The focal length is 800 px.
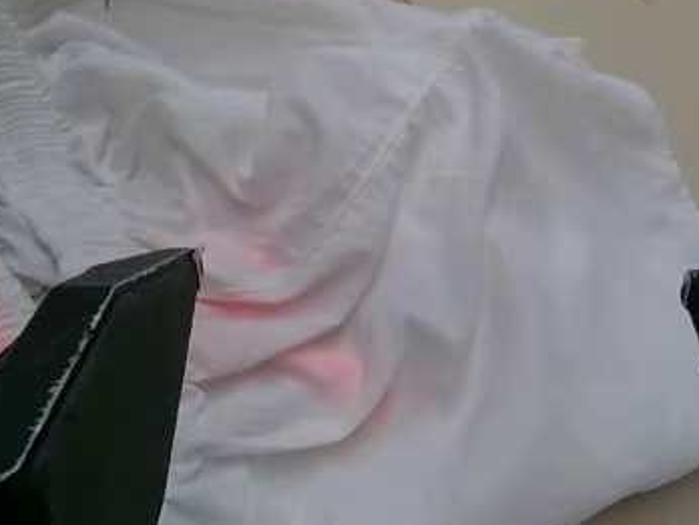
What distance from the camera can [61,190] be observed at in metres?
0.27

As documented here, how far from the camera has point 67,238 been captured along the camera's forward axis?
26.1 centimetres

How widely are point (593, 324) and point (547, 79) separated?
131 mm

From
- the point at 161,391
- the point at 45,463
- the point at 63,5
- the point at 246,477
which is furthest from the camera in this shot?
the point at 63,5

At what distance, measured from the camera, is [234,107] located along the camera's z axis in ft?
1.01

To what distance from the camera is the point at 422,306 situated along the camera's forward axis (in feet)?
0.95

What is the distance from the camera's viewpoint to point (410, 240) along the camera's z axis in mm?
306

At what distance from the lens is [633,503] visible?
0.953ft

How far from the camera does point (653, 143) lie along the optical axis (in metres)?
0.42

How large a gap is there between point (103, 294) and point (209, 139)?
0.23 metres

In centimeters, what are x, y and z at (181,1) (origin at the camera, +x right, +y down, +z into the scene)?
(-7.1, -11.2, 33.9)

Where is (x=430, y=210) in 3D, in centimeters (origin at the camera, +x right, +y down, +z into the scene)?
(3.3, -2.1, 31.8)

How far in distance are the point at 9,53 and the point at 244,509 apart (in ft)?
0.62

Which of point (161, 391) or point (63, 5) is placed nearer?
point (161, 391)

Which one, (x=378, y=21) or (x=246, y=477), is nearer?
(x=246, y=477)

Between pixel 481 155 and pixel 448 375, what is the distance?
0.11 meters

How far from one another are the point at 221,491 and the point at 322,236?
0.335 ft

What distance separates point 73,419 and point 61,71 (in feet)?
0.89

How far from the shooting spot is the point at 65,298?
0.248 feet

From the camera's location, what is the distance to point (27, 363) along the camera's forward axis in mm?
67

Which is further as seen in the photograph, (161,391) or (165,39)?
(165,39)

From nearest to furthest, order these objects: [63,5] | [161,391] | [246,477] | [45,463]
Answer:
[45,463], [161,391], [246,477], [63,5]

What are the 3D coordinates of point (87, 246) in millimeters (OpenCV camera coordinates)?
(-84, -5, 260)
